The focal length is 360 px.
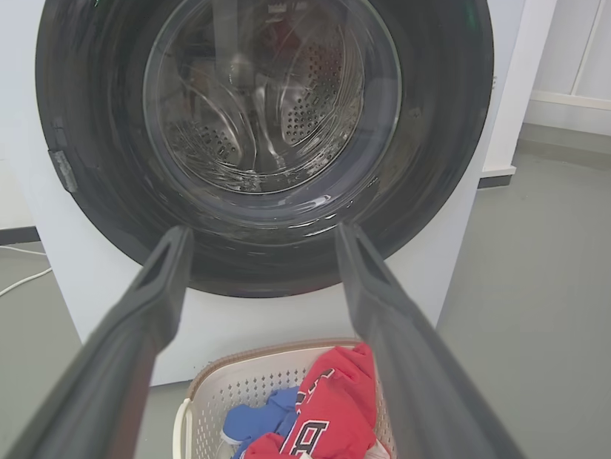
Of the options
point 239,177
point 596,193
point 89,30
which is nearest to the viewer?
point 89,30

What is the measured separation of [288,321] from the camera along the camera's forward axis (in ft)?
1.982

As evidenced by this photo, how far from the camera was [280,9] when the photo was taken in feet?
1.235

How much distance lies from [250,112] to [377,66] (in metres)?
0.162

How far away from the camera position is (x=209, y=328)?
0.571 metres

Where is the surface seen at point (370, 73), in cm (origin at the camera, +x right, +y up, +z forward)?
(7.8, 18.9, 43.4)

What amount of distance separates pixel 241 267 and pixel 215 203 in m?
0.093

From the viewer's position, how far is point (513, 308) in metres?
0.838

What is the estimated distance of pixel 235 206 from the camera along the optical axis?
1.622ft

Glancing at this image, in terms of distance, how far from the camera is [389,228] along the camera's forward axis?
497mm

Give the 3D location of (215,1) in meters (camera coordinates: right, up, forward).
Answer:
(-0.092, 0.235, 0.354)

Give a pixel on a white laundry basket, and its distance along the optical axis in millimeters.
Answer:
(202, 398), 497 millimeters

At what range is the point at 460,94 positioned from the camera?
0.419 m

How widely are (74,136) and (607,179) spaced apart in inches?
67.34

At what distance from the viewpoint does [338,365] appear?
0.535 metres

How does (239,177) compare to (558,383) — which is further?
(558,383)

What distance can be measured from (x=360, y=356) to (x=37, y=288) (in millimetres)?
806

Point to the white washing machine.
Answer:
(106,302)

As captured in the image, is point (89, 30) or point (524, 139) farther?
point (524, 139)
